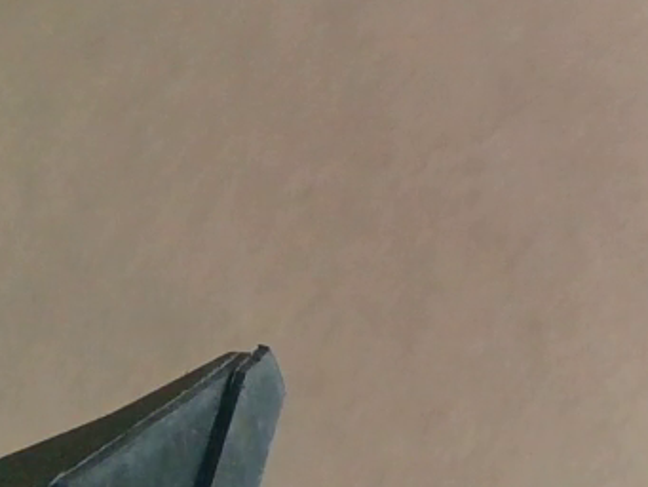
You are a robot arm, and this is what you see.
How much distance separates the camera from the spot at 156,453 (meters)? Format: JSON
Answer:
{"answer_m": 0.108}
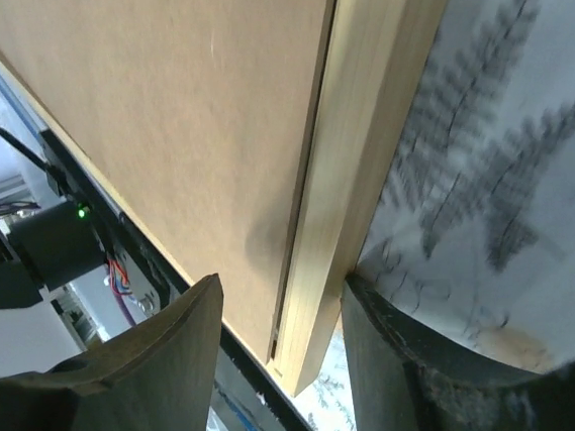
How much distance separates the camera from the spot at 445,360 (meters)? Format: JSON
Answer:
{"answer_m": 0.074}
